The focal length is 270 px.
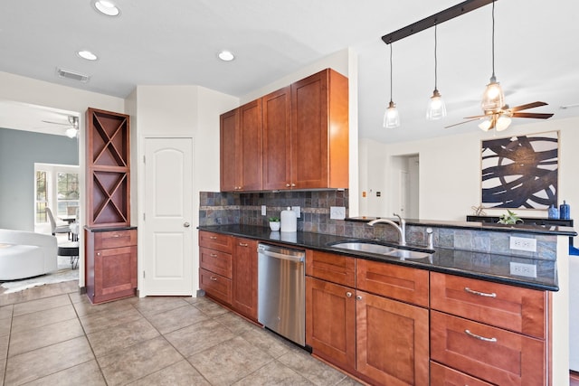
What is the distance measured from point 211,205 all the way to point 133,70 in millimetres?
1775

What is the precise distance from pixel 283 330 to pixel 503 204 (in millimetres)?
5392

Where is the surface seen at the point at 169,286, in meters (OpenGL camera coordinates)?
(-1.50, -1.16, -3.43)

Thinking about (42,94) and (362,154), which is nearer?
(42,94)

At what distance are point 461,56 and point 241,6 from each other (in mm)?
2268

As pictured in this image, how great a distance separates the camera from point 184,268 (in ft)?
11.3

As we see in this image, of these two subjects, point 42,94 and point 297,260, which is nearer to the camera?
point 297,260

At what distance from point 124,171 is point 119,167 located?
7 cm

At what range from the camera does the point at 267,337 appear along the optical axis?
8.08ft

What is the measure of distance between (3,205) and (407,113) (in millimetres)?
8235

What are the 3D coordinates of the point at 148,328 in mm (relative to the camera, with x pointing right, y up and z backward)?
(-1340, -1292, -2615)

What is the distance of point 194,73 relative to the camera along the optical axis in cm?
315

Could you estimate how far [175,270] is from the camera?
11.3ft

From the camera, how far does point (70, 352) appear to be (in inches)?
87.4

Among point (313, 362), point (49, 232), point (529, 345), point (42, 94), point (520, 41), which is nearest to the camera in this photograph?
point (529, 345)

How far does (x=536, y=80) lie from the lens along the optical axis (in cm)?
340

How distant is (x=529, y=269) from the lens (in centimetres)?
141

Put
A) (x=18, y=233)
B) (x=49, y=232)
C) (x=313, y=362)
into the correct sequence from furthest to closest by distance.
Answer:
1. (x=49, y=232)
2. (x=18, y=233)
3. (x=313, y=362)

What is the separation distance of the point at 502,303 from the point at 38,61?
433 centimetres

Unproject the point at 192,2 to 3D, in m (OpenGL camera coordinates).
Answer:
(-0.70, 1.37, -1.97)

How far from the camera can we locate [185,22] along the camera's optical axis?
7.21ft

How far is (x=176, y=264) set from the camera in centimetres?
344

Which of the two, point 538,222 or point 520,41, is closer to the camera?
point 520,41
